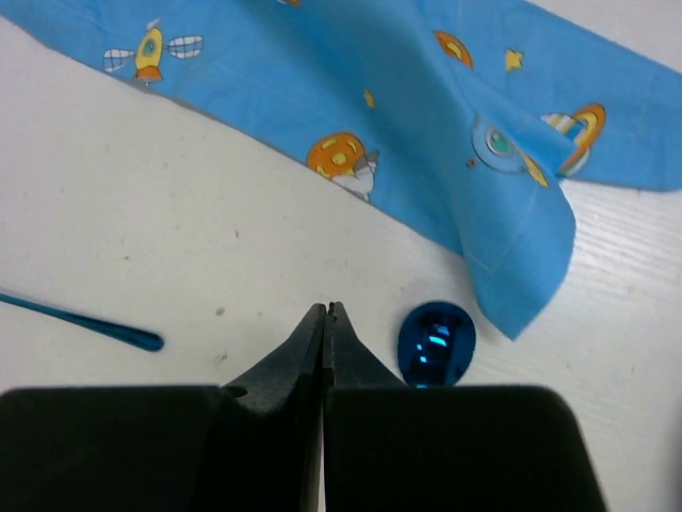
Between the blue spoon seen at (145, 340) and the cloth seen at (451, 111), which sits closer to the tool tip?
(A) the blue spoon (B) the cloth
B
